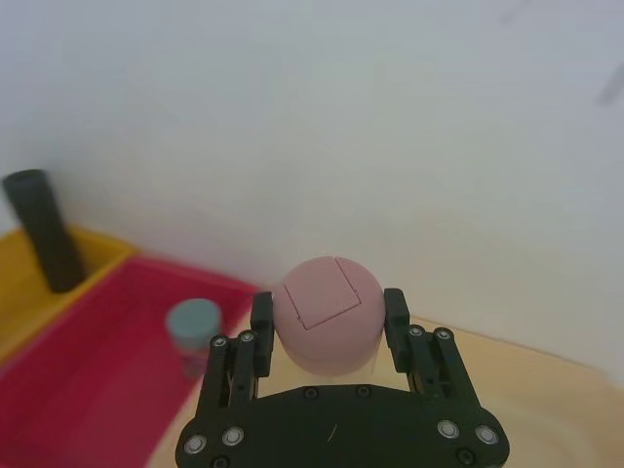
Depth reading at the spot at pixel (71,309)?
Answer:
390 mm
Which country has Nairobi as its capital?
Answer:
Kenya
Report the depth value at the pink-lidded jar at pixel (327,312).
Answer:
148 mm
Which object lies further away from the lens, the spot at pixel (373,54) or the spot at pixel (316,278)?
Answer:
the spot at pixel (373,54)
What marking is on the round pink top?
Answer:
Thin lines forming a partial rectangle
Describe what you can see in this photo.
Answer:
A black two-fingered gripper is holding something with a round pink top, in front of a plain pale wall. Behind it on the left are a red tray and a yellow tray, with a dark cylinder in the yellow one and a container with a teal-grey top by the red one. A light tan surface runs along the right.
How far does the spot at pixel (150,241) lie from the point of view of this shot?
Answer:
478 mm
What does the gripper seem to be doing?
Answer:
Holding a pink-topped object
